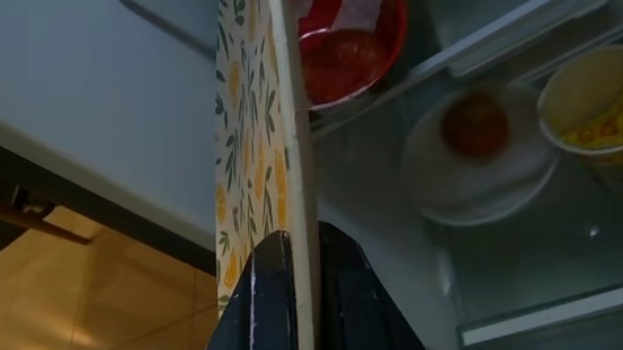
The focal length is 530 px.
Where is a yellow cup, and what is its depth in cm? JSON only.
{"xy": [609, 112], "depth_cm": 39.3}
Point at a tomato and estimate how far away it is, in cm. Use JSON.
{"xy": [478, 123], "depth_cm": 51.9}
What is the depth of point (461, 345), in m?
0.47
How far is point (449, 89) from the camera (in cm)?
55.2
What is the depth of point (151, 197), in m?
0.29
